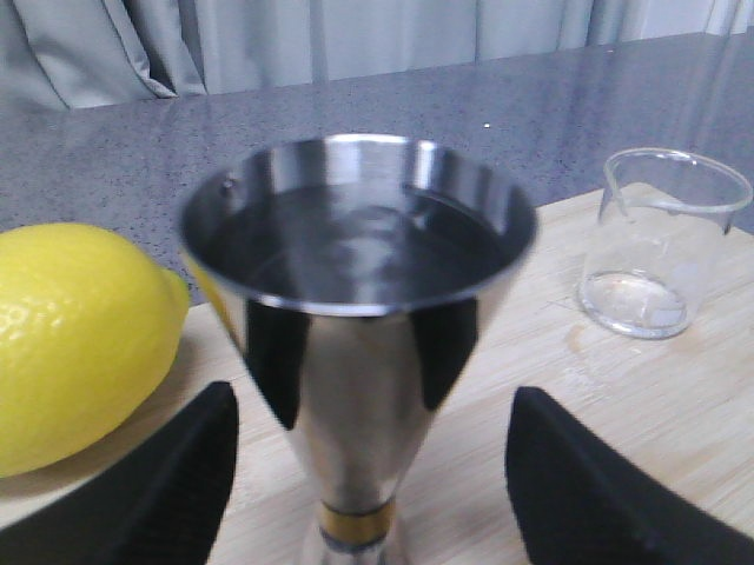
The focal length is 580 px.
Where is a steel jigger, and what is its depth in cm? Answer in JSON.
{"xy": [359, 306], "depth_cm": 6.0}
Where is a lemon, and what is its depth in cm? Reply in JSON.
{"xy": [77, 341], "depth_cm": 15.2}
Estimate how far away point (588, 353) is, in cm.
22.4
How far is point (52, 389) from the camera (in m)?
0.149
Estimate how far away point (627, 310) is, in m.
0.228
